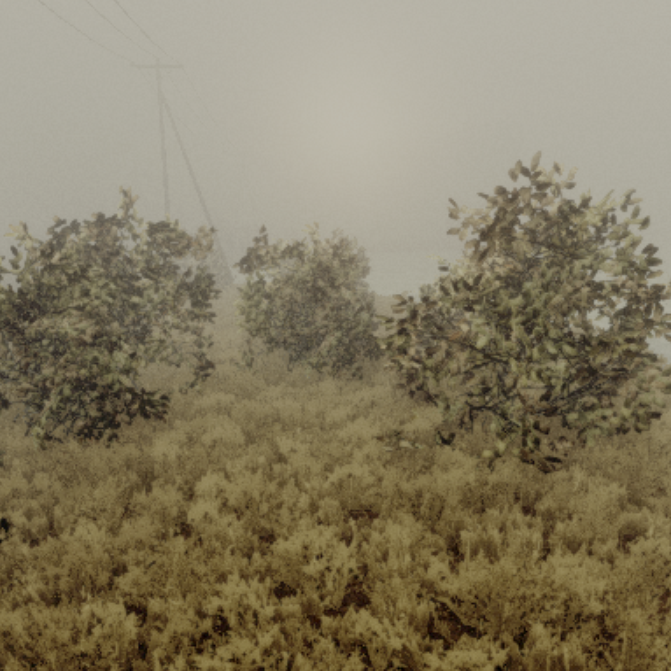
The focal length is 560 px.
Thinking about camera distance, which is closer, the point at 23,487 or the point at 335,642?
the point at 335,642

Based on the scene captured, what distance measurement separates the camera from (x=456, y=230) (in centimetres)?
688

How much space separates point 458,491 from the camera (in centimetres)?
603

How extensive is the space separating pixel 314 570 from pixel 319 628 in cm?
49

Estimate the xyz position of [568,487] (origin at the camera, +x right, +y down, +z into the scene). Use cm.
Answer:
(276, 182, 641)

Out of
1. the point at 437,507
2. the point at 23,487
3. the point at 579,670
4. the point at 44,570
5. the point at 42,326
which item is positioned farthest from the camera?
the point at 42,326

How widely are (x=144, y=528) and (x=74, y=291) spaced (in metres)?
4.07

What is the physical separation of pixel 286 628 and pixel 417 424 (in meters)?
4.20

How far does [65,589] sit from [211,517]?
5.46 feet

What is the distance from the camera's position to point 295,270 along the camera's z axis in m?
11.0

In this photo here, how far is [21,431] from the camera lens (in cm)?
894

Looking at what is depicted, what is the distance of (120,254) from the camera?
34.5 ft

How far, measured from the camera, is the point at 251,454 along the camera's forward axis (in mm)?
7525

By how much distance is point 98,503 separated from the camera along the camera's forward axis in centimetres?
623

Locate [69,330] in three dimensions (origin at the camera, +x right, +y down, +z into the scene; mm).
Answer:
(-3470, -30, 7451)

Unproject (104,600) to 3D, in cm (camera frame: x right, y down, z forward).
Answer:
(-211, 243, 493)

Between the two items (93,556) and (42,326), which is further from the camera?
(42,326)

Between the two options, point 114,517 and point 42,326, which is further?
point 42,326

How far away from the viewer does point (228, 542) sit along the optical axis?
5.77 meters

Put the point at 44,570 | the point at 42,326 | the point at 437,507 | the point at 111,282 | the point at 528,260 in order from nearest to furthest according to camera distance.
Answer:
the point at 44,570
the point at 437,507
the point at 42,326
the point at 528,260
the point at 111,282

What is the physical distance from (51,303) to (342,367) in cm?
552

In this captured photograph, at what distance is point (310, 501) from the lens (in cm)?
659
